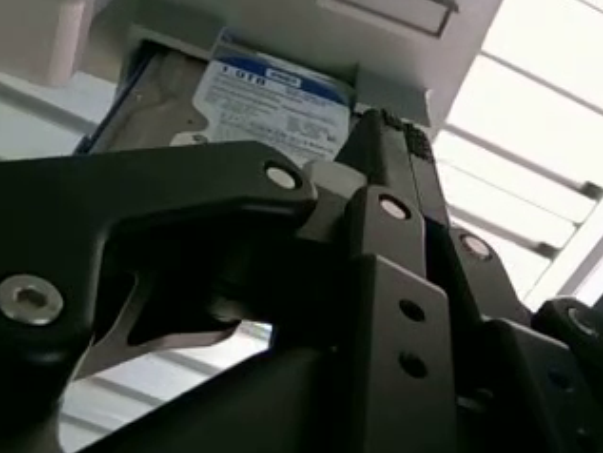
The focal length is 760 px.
- pixel column 347, row 98 distance from lens: 31 centimetres
- depth of pixel column 29, row 185: 9 centimetres
- viewer distance to pixel column 362, row 19: 31 centimetres
- pixel column 385, row 427 z distance from camera: 7 centimetres
- range offset pixel column 583, row 147 behind pixel column 71, row 217: 26 centimetres
- distance between pixel column 71, row 217 and pixel column 347, row 98: 24 centimetres
- pixel column 385, row 427 to pixel column 583, row 147 dist: 31 centimetres
